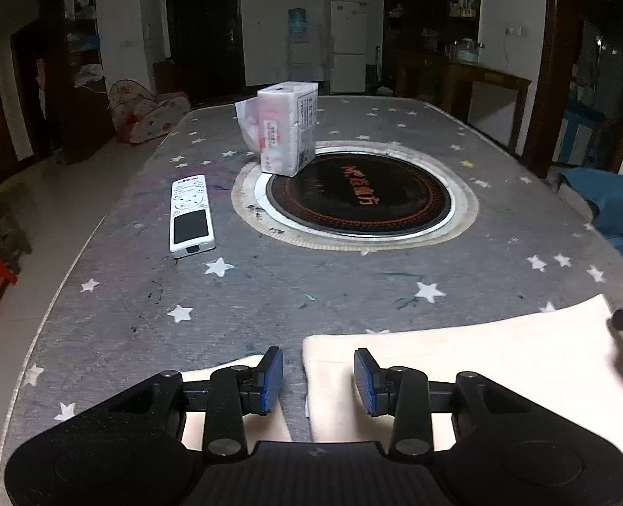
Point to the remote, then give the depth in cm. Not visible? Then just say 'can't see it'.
(191, 215), 32.2 centimeters
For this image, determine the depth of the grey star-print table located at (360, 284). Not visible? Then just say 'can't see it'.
about 25.5 centimeters
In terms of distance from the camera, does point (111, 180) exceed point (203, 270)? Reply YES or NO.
YES
